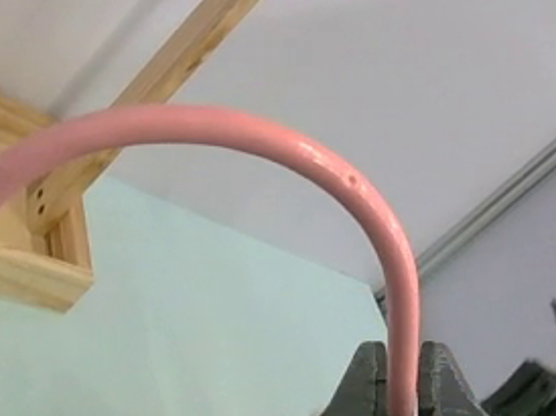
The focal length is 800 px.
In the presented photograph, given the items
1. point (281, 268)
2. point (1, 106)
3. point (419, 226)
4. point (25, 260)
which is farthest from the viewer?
point (419, 226)

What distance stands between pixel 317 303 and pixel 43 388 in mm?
513

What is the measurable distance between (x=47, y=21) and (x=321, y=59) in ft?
1.006

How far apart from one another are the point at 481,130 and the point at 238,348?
47.9 centimetres

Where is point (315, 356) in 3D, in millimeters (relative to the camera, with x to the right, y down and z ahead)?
(52, 200, 1064)

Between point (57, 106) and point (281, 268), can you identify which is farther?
point (281, 268)

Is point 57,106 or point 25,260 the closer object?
point 25,260

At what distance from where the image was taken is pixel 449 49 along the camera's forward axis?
3.347ft

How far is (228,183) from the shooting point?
1.087 meters

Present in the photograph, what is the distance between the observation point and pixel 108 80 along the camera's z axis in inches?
36.48

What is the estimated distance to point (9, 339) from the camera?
74.5 cm

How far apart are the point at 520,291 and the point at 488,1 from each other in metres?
0.452

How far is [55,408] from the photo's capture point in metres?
0.724

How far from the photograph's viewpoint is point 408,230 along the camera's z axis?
1.259 m

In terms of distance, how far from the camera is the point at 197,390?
2.830ft

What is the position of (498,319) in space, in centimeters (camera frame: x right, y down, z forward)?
(34.2, 17.4, 119.4)

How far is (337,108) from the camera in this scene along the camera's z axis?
1.043 metres

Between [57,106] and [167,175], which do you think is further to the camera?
[167,175]

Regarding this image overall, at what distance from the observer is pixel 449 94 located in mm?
1075

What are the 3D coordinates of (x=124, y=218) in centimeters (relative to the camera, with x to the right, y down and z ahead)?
(-17.8, 1.4, 99.3)

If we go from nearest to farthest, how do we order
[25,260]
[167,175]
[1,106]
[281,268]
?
[25,260] → [1,106] → [167,175] → [281,268]

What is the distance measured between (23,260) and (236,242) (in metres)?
0.412

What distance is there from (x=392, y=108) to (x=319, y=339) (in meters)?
0.332
